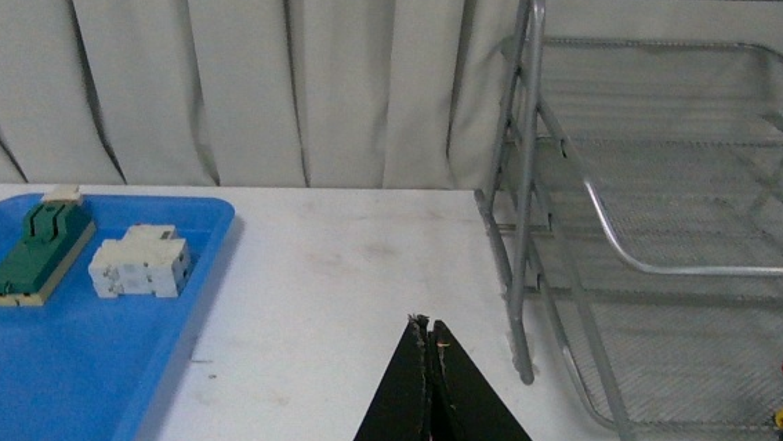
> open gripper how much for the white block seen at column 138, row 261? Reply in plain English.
0.087 meters or so.
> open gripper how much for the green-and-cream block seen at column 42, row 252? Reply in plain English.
0.057 meters or so.
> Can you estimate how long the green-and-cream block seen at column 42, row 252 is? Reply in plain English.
Approximately 0.128 meters.
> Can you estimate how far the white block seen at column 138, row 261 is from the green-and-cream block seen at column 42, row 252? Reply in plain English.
That's roughly 0.108 meters.
